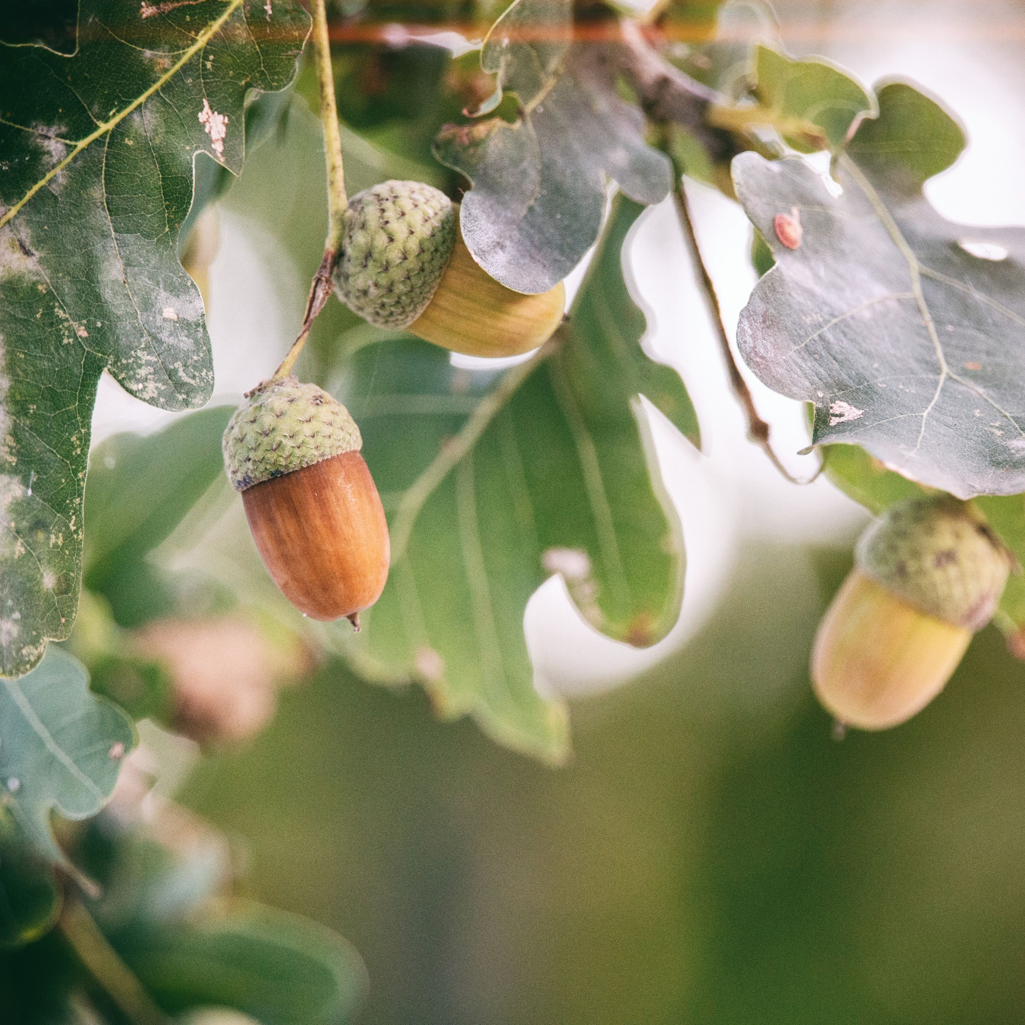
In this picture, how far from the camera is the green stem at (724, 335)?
It's roughly 0.115 metres from the lens.
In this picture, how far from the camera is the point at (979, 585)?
It's roughly 0.140 metres from the lens.
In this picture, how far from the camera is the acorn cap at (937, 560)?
It's roughly 0.138 metres from the lens.
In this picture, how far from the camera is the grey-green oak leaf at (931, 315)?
It's roughly 0.115 metres from the lens.
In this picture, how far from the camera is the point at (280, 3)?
It's roughly 0.107 metres from the lens.
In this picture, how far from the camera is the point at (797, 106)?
It's roughly 0.141 metres from the lens.
